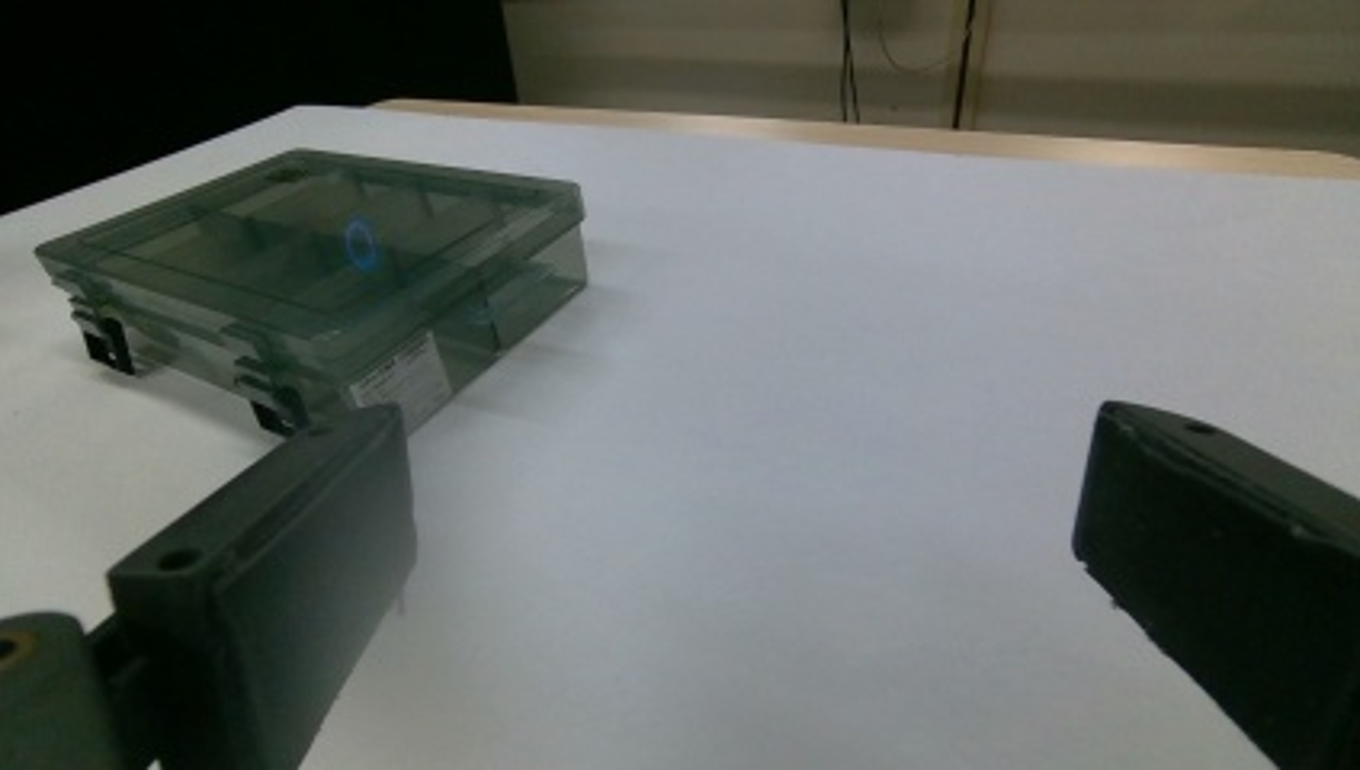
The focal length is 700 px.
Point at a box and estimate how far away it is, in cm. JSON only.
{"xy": [331, 280], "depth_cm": 24.9}
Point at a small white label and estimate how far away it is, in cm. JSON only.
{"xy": [408, 380], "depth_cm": 23.3}
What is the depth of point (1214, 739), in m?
0.140
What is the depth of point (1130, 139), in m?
1.324
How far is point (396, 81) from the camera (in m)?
1.194
